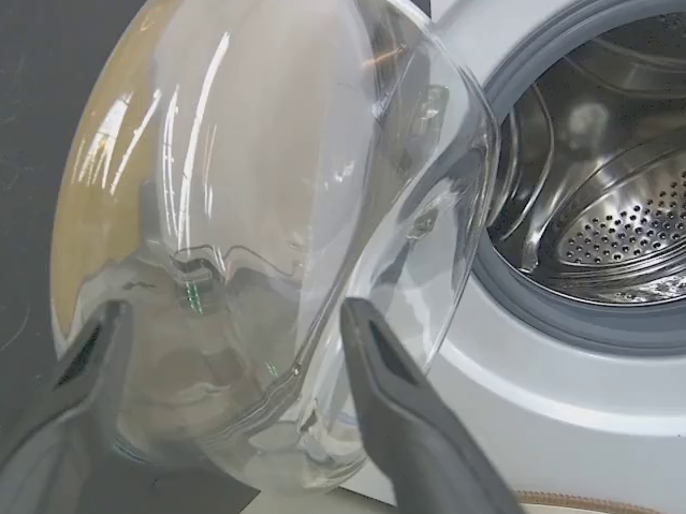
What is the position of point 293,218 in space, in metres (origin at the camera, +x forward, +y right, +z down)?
(0.215, -0.021, -0.015)

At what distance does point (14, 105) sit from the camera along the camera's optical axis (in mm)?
163

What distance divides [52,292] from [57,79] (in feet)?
0.268

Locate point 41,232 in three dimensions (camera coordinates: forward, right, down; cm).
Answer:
(18.4, -11.4, -1.0)

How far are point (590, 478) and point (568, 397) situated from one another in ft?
0.319

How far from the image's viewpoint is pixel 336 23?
22.8cm

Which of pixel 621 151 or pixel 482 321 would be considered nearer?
pixel 482 321

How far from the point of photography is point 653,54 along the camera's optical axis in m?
0.796

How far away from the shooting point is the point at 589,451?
23.79 inches

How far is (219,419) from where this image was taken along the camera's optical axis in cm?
21.2

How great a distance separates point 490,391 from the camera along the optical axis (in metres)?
0.609

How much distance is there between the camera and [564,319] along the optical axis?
582mm

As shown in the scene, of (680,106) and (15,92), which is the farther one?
(680,106)

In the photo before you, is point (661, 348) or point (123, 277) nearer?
point (123, 277)

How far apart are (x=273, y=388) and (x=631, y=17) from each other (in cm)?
44.3

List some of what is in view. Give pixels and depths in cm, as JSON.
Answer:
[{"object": "white washing machine", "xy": [638, 427], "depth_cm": 58.7}]

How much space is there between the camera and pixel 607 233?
91.7 centimetres

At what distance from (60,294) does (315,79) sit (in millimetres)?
136
